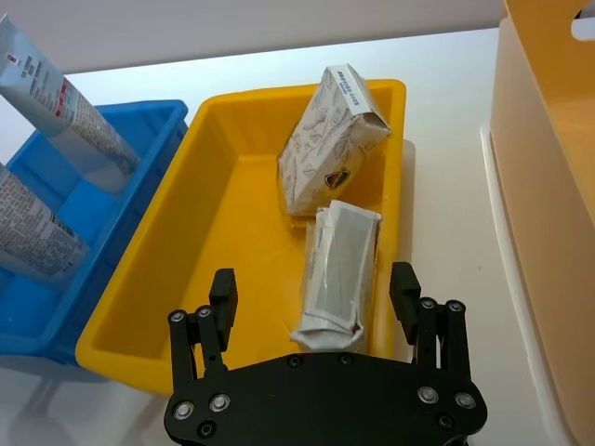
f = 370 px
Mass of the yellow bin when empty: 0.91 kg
<question>Looking at this photo, what's the depth of the surface at <323, 257>?</question>
<answer>15.4 cm</answer>
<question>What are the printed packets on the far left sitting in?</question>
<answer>They are sitting in a blue bin.</answer>
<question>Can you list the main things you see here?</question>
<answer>Bins, packages, a black gripper, a table</answer>
<question>depth of the wrapped block at <340, 268></question>
<answer>15.3 cm</answer>
<question>Range to the surface at <277, 93>?</question>
<answer>30.0 cm</answer>
<question>I need to know if the white tabletop at <446, 101> is closer than 25 cm to the camera. (Y/N)</question>
<answer>N</answer>
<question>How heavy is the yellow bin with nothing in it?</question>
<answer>The yellow bin has a mass of 0.91 kg when empty.</answer>
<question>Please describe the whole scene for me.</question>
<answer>A black gripper is positioned over a yellow bin that holds two packages on a white surface. To the left is a blue bin with printed packets in it, and an orange-tan container stands at the right edge.</answer>
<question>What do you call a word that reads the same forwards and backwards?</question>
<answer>A palindrome</answer>
